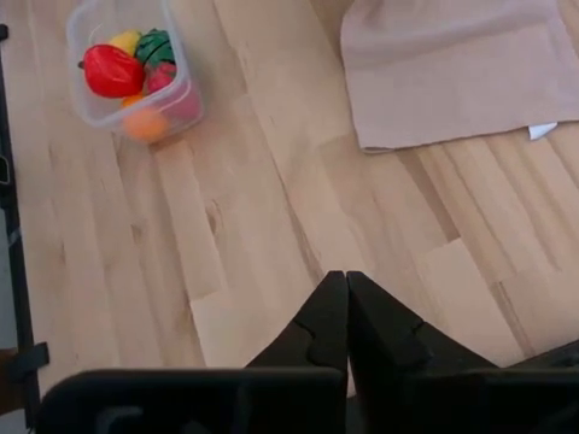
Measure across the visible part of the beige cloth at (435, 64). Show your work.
Actual size ~ 22.9 cm
Edge pixels: (346, 79), (570, 44)
Apparent size = sqrt((570 - 346)**2 + (79 - 44)**2) = 227 px
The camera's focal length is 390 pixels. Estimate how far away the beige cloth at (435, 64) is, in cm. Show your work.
Distance from the camera = focal length * actual size / apparent size = 390 * 22.9 / 227 = 39.3 cm
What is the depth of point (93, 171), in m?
0.482
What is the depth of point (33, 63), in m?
0.558
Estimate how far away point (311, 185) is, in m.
0.417
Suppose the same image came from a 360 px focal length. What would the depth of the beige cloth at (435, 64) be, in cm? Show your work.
Distance from the camera = focal length * actual size / apparent size = 360 * 22.9 / 227 = 36.3 cm
